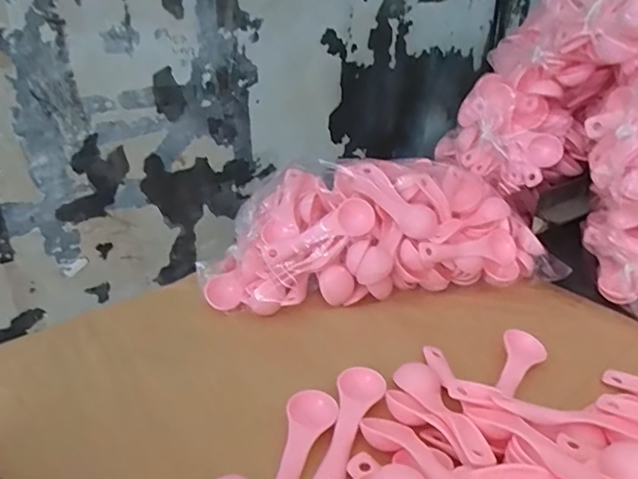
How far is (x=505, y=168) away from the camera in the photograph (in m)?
0.598

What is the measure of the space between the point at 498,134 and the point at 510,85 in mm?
54

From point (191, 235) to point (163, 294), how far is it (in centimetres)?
60.2

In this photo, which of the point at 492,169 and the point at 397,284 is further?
the point at 492,169

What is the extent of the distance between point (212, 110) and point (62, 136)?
279 millimetres

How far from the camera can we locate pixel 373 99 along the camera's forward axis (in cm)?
125.1

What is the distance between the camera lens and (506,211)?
0.533 m

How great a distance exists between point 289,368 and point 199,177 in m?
0.656

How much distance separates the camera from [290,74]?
1.099 metres

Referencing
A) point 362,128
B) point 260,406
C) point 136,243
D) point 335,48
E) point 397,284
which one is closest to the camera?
point 260,406

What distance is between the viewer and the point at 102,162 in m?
0.921

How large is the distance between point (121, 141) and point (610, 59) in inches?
30.60

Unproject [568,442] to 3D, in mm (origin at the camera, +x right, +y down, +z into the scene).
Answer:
(163, 132, 333)

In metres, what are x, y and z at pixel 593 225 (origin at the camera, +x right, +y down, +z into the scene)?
(0.284, -0.014, 0.528)

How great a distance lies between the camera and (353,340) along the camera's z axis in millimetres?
487

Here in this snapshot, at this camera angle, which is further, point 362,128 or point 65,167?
point 362,128

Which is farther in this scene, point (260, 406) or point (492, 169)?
point (492, 169)

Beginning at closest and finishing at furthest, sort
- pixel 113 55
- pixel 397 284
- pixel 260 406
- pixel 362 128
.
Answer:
1. pixel 260 406
2. pixel 397 284
3. pixel 113 55
4. pixel 362 128

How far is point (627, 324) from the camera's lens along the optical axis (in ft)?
1.589

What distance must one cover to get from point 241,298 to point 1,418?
0.694 feet

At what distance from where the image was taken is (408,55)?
1.286 metres

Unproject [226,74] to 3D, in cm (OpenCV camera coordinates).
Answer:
(-18.1, -32.3, 99.6)

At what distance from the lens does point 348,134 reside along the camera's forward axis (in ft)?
4.067
